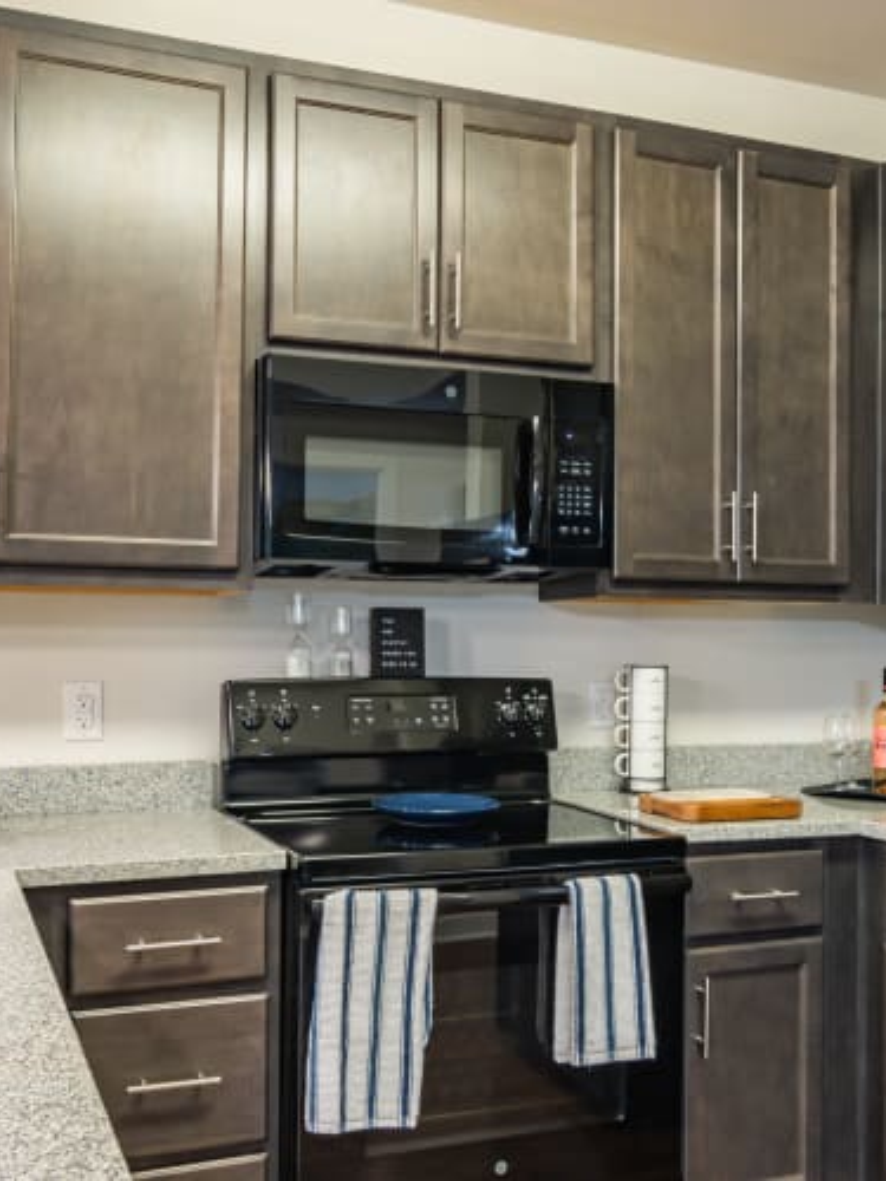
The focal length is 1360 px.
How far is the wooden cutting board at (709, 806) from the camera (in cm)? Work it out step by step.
Edges: (637, 808), (802, 803)
Real span ≈ 31.4 cm
Apparent span = √((802 - 637)² + (808 - 803)²) = 165 px
Distance from the camera = focal length × real span / apparent span = 1360 × 31.4 / 165 = 258.8 cm
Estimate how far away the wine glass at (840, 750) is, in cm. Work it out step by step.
Edges: (842, 710), (842, 781)
Real span ≈ 15.6 cm
Apparent span = 781 - 710 = 71 px
Distance from the camera = focal length × real span / apparent span = 1360 × 15.6 / 71 = 298.8 cm
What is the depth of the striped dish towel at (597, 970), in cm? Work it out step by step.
Edges: (592, 874), (605, 1066)
Real span ≈ 32.0 cm
Apparent span = √((605 - 592)² + (1066 - 874)²) = 192 px
Distance from the camera = focal length × real span / apparent span = 1360 × 32.0 / 192 = 226.7 cm
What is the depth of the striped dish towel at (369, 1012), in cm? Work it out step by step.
Edges: (382, 887), (360, 1131)
Real span ≈ 38.4 cm
Apparent span = √((382 - 360)² + (1131 - 887)²) = 245 px
Distance from the camera = focal length × real span / apparent span = 1360 × 38.4 / 245 = 213.2 cm
